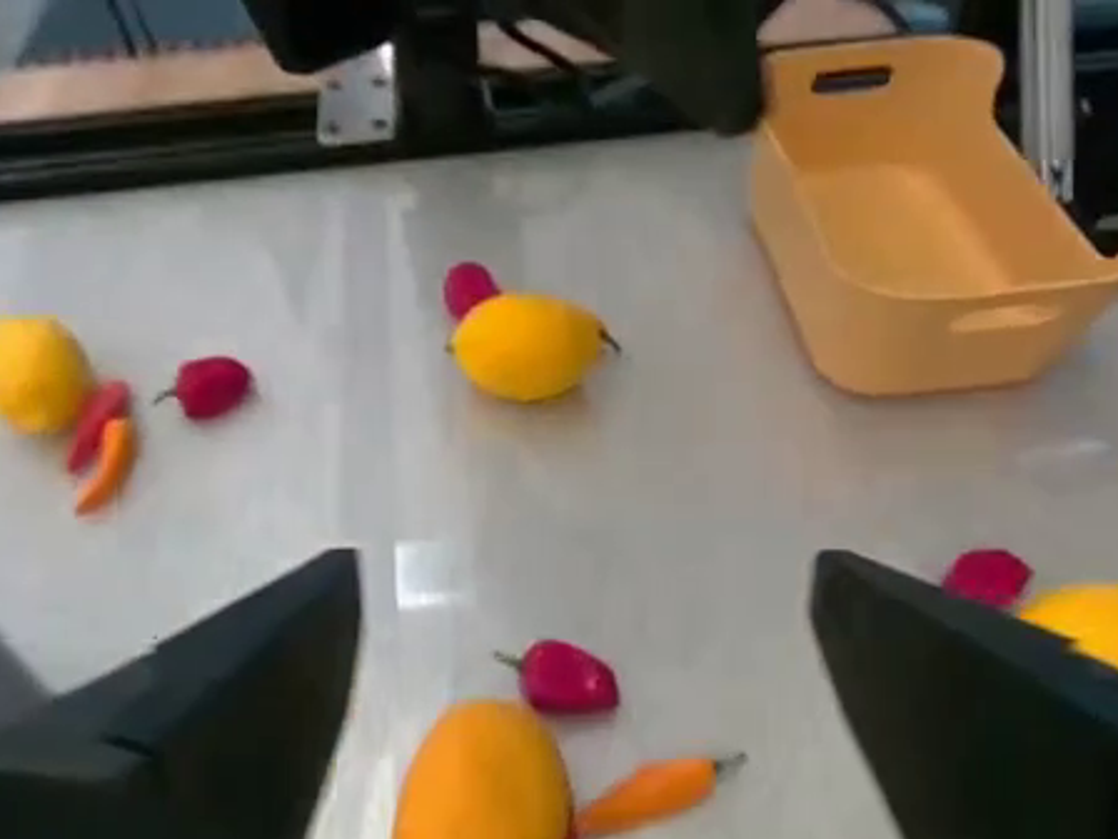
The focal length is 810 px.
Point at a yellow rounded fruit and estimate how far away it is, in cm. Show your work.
Location: (485, 795)
Edge pixels: (400, 799), (570, 799)
Apparent size = 570 − 400 = 170 px
Real size ≈ 5.4 cm
Distance = focal length × real size ÷ apparent size = 810 × 5.4 ÷ 170 = 25.7 cm
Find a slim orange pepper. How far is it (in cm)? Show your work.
Location: (121, 435)
Edge pixels: (94, 510), (128, 417)
Apparent size = √((128 − 94)² + (510 − 417)²) = 99 px
Real size ≈ 5.0 cm
Distance = focal length × real size ÷ apparent size = 810 × 5.0 ÷ 99 = 40.9 cm
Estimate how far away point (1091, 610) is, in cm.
28.0
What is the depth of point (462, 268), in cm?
44.4
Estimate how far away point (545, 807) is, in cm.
25.2
